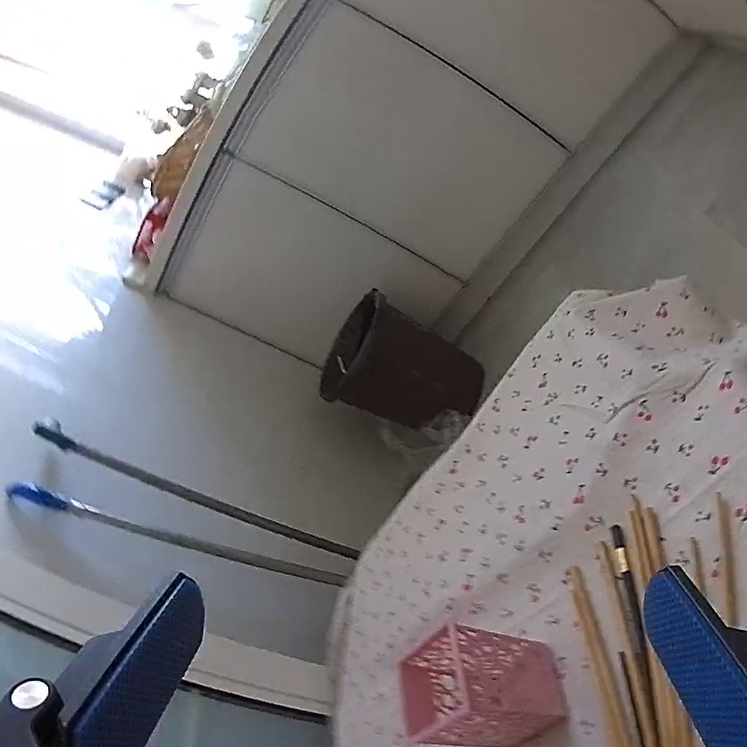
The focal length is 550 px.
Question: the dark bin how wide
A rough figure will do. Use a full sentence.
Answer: The dark bin is approximately 212 millimetres in width.

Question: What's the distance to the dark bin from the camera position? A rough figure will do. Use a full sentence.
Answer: The depth at the dark bin is 1093 millimetres.

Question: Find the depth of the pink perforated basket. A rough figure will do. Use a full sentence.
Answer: Along the camera's viewing axis, the pink perforated basket is 348 millimetres out.

